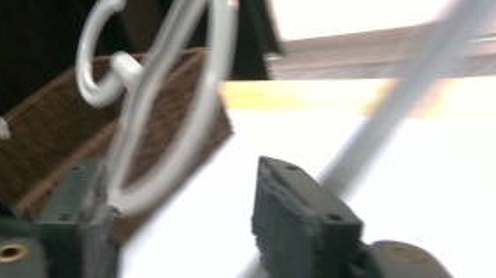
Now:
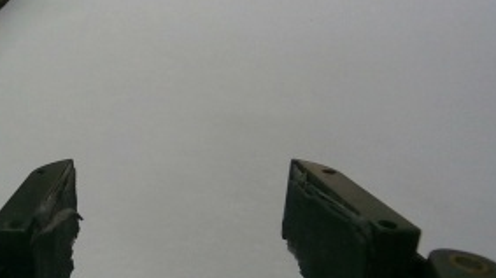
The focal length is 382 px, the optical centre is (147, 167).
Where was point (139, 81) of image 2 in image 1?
out of view
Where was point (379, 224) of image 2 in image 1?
on the gripper
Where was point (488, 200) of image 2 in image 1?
out of view
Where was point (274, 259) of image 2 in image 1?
out of view
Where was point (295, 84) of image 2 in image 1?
out of view
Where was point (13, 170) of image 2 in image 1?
out of view
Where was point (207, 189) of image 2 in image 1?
out of view
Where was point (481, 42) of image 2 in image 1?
out of view
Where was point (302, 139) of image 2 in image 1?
out of view
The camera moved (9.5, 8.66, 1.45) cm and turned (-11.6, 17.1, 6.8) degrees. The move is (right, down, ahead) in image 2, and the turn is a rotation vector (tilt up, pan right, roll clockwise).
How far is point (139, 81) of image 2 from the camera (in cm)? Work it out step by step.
Same point in image 1: out of view, so can't triangulate
Estimated depth ≈ 28.0 cm
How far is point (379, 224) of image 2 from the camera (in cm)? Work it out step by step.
Same point in image 1: it moves with the camera, so can't triangulate
Estimated depth ≈ 6.8 cm
